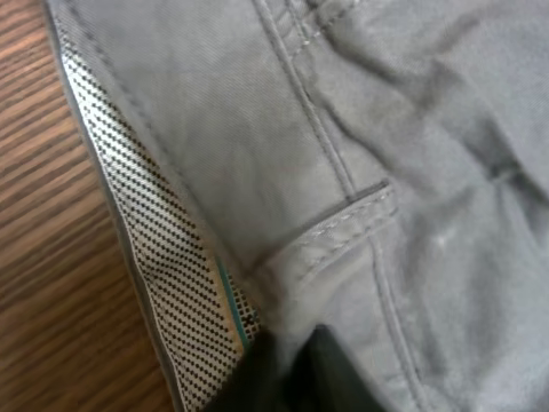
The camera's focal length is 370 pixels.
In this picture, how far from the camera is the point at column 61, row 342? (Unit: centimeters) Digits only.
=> 9.8
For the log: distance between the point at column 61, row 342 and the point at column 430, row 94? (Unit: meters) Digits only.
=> 0.134
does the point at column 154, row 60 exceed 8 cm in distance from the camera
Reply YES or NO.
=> YES.
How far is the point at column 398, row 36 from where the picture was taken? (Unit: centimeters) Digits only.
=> 12.1
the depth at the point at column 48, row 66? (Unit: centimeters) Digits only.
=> 10.2
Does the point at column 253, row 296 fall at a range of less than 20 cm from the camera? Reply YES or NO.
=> YES.
